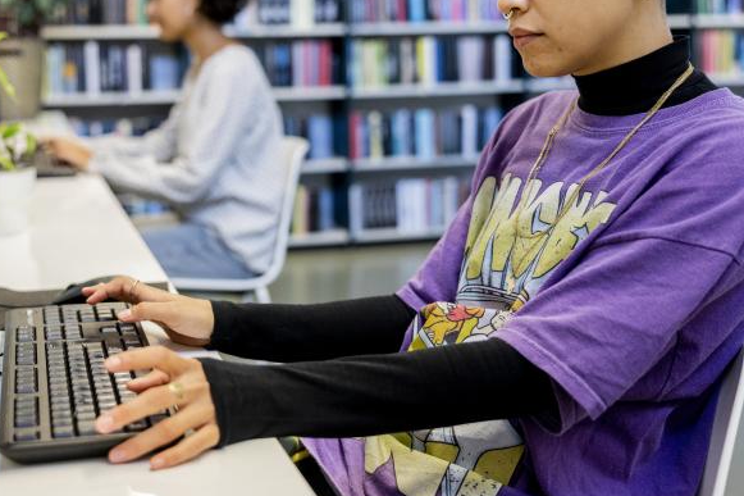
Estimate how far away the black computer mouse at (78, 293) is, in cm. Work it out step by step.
Opposite edges: (51, 304), (114, 277)
Physical size: about 8.8 cm
Size in pixels = sqrt((114 - 51)^2 + (304 - 277)^2) = 69 px
Focal length: about 960 px
Distance from the camera = focal length * physical size / size in pixels = 960 * 8.8 / 69 = 122.4 cm
